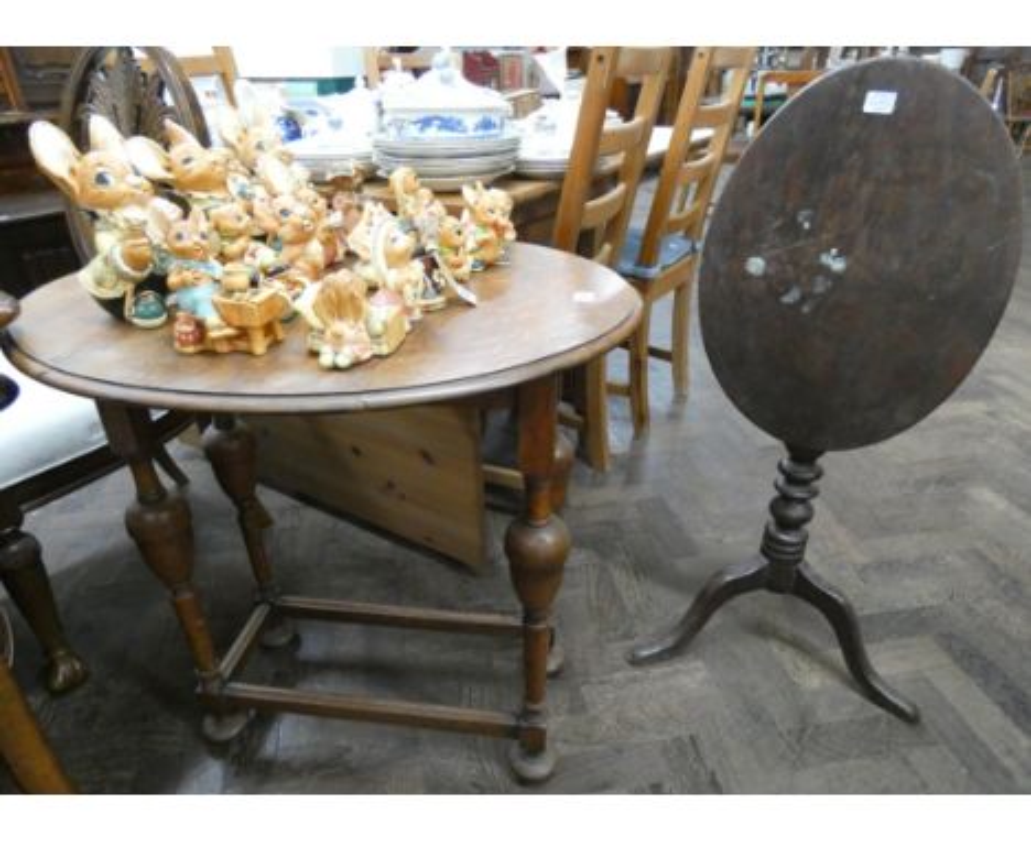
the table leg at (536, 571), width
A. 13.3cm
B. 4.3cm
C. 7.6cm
C.

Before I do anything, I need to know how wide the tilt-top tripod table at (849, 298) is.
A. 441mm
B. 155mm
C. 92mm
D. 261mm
A.

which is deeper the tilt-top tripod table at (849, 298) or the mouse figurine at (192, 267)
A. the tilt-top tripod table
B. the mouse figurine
A.

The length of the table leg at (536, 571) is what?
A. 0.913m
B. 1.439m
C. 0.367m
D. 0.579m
D.

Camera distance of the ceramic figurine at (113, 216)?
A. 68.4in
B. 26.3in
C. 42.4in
C.

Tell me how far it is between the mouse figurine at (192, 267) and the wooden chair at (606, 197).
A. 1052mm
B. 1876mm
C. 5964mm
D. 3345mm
A.

